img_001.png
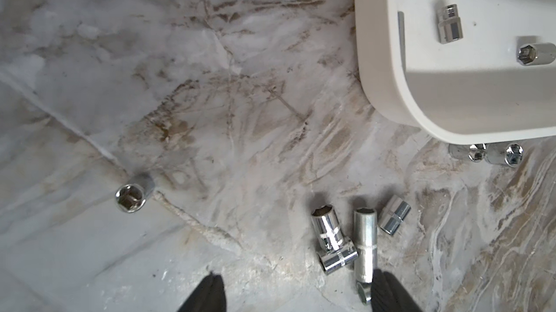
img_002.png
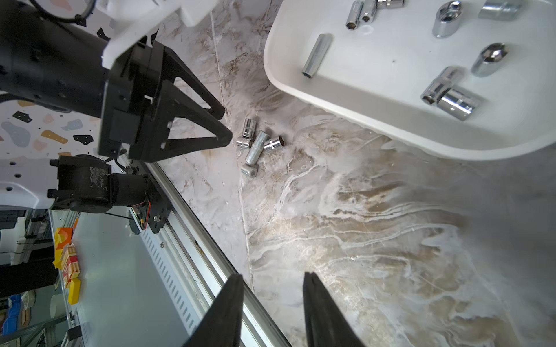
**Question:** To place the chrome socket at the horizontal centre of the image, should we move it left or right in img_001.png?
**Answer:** Left

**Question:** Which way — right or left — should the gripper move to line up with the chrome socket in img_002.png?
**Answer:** Right

